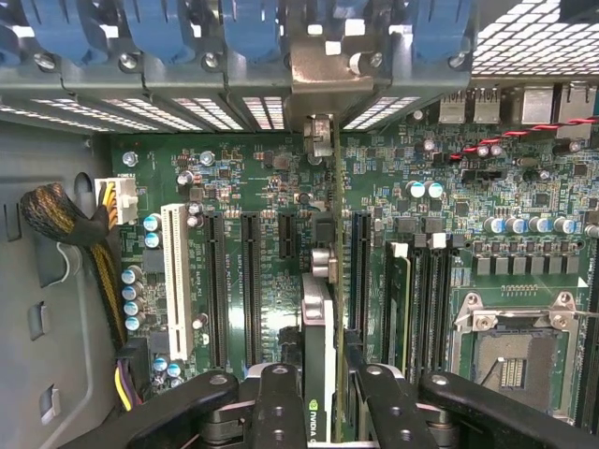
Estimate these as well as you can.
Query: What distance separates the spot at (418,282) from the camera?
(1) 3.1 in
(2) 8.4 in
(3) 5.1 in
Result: 2
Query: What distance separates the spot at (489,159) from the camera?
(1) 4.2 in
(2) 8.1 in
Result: 2
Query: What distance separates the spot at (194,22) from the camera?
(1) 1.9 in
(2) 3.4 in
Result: 2
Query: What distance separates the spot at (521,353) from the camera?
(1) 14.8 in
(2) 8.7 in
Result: 2
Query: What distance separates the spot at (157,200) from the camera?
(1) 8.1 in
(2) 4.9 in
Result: 1
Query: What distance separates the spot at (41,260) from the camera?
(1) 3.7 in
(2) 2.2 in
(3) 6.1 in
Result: 3
